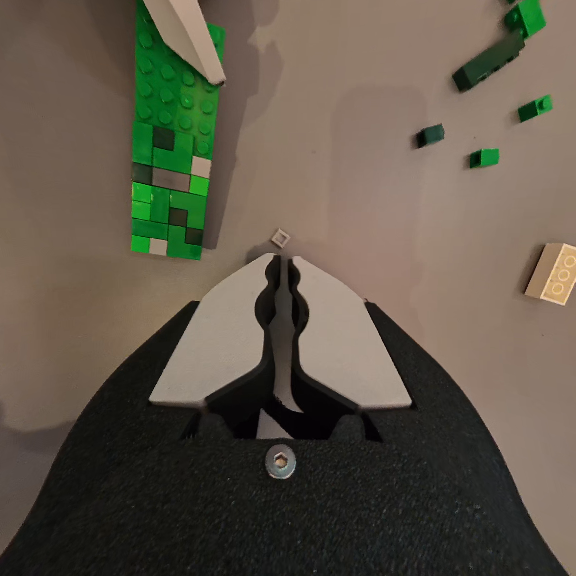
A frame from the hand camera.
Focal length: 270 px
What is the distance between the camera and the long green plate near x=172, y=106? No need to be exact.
roughly 0.11 meters
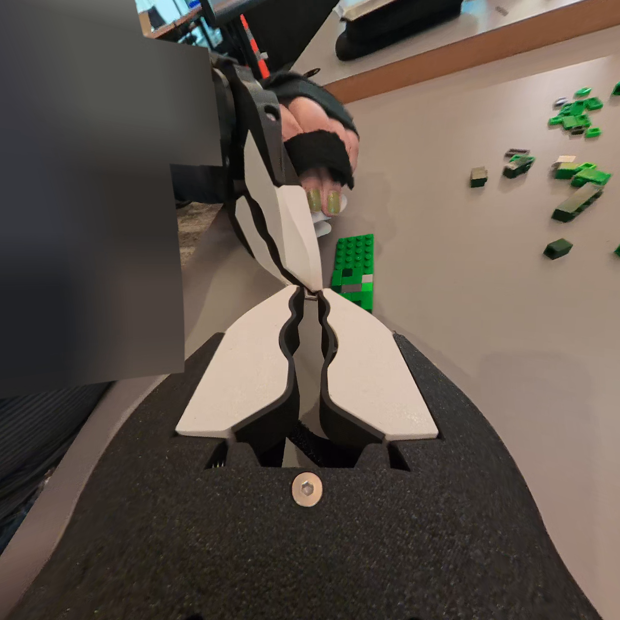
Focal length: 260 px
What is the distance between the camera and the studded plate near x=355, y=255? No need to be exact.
roughly 0.22 meters
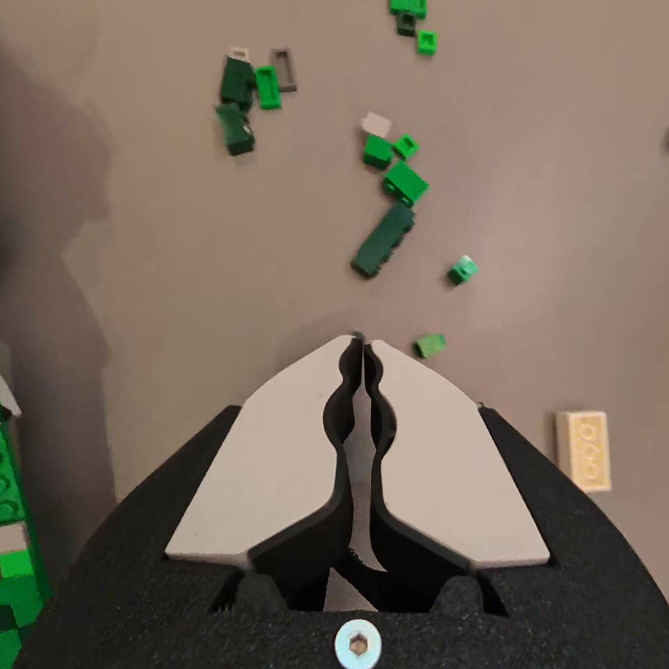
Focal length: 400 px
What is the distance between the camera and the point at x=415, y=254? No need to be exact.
roughly 0.17 meters
